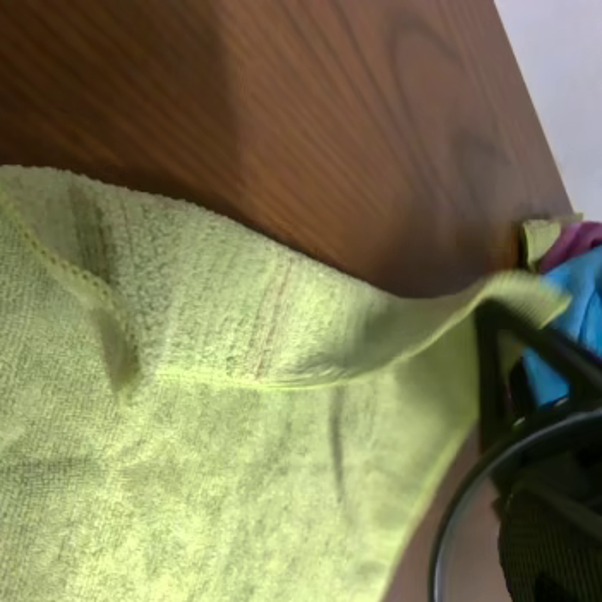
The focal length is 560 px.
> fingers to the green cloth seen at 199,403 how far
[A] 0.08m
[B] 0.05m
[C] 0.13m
[C] 0.13m
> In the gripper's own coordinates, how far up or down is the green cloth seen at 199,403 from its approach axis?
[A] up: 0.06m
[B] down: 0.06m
[B] down: 0.06m
